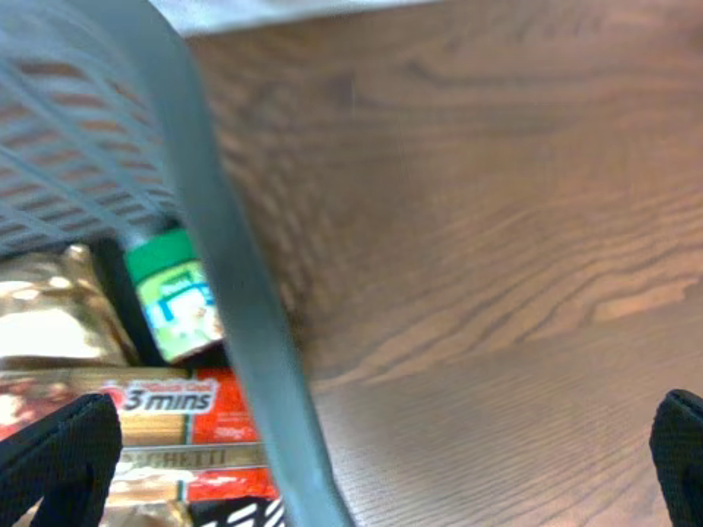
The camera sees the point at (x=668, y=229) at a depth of 17 in.
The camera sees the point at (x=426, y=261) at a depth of 17 in.
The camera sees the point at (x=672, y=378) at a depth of 17 in.
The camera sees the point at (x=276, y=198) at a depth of 17 in.
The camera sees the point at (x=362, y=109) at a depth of 18 in.
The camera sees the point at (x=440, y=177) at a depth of 17 in.
